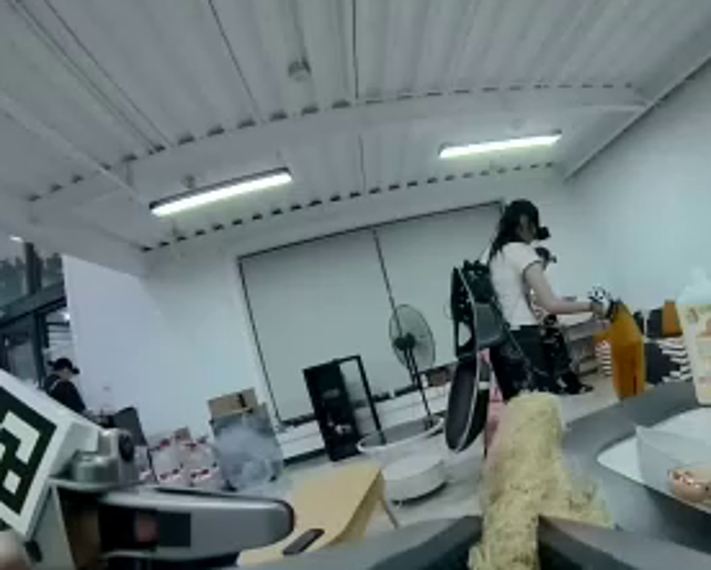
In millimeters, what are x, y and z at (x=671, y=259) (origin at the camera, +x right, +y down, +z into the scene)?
(3103, -355, 3038)

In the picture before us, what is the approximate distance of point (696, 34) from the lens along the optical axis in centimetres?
210.9

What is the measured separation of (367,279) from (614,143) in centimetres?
336.1

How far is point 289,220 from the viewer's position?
4.996 metres

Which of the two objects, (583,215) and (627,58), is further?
(583,215)

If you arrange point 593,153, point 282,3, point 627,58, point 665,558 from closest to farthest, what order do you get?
point 665,558 < point 282,3 < point 627,58 < point 593,153

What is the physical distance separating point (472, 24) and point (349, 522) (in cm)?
288.5

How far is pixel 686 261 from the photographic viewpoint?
282.3 cm

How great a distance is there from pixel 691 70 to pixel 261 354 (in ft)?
17.550

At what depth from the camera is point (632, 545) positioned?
0.060m

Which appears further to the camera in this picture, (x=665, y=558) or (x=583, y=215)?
(x=583, y=215)

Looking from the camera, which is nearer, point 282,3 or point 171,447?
point 282,3

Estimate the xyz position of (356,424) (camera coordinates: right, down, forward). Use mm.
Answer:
(-43, 1572, 4392)

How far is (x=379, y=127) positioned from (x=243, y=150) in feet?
3.549

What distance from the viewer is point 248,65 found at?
2.499 metres

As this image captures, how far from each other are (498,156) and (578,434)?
4.266 m

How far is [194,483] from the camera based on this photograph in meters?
3.957

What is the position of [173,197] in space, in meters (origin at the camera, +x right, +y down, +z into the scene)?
(-1.510, -0.714, 3.335)

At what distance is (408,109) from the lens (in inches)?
123.17

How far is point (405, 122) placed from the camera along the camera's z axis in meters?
3.129

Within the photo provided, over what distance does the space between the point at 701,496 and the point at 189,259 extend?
5.288 m

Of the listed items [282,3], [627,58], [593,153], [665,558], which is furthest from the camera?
[593,153]

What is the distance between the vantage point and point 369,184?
467.5cm
